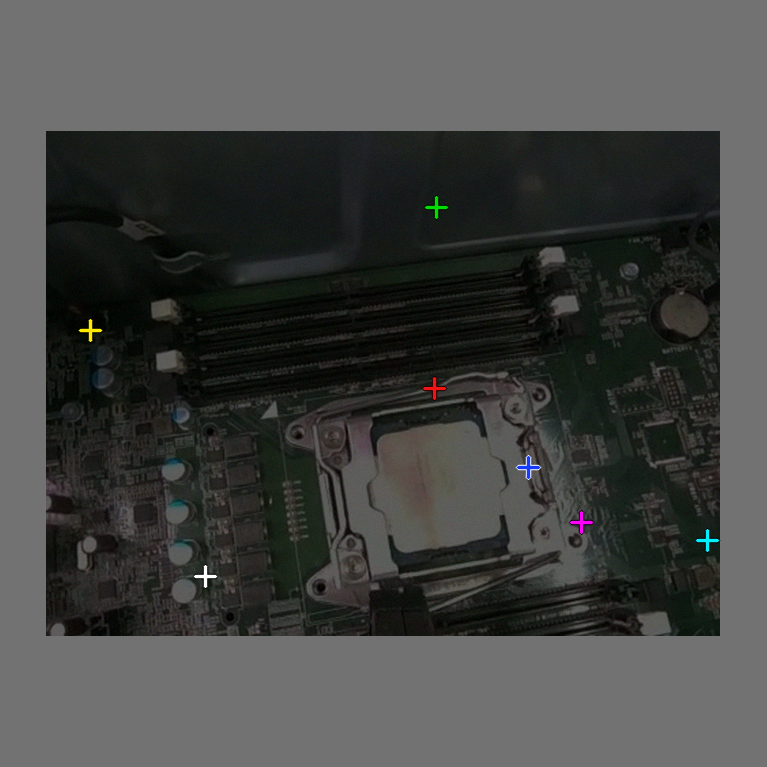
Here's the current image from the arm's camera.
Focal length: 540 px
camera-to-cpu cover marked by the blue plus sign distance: 7.9 inches
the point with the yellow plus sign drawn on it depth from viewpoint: 8.1 inches
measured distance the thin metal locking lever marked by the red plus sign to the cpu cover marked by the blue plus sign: 1.8 inches
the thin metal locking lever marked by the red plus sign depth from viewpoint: 8.1 inches
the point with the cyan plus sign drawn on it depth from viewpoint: 8.0 inches
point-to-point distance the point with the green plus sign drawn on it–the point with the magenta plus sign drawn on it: 5.0 inches
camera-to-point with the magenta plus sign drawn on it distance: 7.9 inches
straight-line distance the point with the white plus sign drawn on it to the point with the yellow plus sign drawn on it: 4.1 inches
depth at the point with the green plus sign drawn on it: 7.7 inches
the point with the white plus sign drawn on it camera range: 7.3 inches
